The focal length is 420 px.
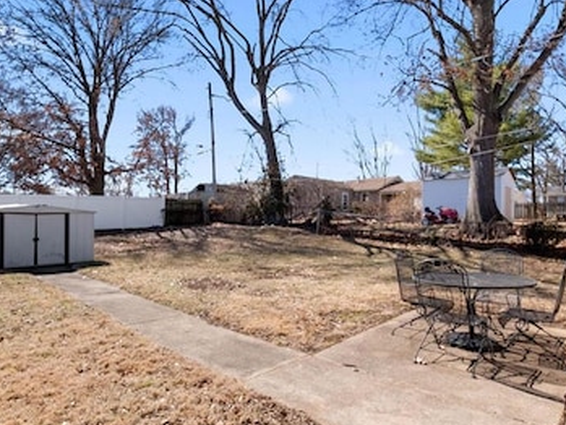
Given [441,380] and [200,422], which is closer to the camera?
[200,422]

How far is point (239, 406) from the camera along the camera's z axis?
3.16m

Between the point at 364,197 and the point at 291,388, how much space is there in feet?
117

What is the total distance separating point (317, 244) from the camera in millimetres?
14779

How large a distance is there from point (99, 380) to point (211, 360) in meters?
0.99

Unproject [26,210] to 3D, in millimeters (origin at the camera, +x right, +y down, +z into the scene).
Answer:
(-6510, -63, 11002)

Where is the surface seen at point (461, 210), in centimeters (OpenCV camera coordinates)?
(1065, -14, 2432)

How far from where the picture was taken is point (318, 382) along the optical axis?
11.8 ft

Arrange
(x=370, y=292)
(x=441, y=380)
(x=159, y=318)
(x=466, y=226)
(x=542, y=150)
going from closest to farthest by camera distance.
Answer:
(x=441, y=380), (x=159, y=318), (x=370, y=292), (x=466, y=226), (x=542, y=150)

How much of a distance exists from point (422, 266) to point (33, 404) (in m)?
4.09

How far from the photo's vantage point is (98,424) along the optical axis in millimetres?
2998

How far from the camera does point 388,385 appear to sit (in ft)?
11.5

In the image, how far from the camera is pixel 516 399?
3.21 m

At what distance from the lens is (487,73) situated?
12.0 m

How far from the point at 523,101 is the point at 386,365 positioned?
18.3 meters

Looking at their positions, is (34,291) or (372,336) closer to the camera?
(372,336)

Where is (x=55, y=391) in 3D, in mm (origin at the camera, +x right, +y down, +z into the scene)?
(-1834, 1457, 3501)

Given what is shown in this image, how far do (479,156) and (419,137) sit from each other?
54.5 feet

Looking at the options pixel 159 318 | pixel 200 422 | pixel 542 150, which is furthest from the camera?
pixel 542 150

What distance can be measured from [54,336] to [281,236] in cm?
1189

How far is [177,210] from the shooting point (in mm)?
22888

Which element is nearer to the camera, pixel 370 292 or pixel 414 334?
pixel 414 334

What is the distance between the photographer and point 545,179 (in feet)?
92.7
